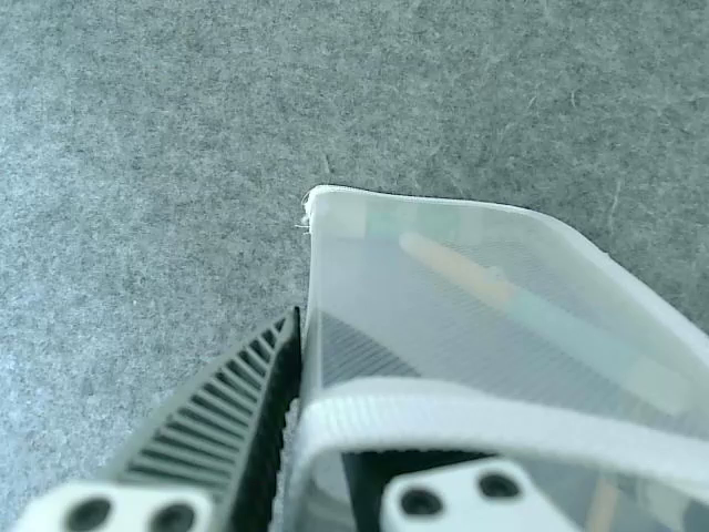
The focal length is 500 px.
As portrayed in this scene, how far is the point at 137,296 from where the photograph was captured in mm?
284

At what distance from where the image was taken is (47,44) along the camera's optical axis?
1.042 ft

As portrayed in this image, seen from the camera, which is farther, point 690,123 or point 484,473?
point 690,123

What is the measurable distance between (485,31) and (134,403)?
30.8 cm

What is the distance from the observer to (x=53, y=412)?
271 millimetres

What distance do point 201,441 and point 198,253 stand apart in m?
0.213

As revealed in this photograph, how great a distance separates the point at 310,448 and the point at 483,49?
0.982ft

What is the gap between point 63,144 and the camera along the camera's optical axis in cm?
30.3

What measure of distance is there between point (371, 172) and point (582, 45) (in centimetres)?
16.1

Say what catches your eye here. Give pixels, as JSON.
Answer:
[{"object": "translucent white mesh pouch", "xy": [377, 287]}]

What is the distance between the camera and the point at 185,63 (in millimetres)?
316

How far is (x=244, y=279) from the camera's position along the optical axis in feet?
0.939

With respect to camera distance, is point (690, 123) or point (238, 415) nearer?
point (238, 415)

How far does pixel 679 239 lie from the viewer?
296 millimetres

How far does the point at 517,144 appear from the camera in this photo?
0.307 meters

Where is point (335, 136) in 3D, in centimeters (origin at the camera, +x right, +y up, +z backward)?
(-1.1, 8.0, -30.6)

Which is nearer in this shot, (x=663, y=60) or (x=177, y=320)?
(x=177, y=320)

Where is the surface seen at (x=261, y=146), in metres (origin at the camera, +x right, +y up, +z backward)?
(-0.056, 0.073, -0.304)
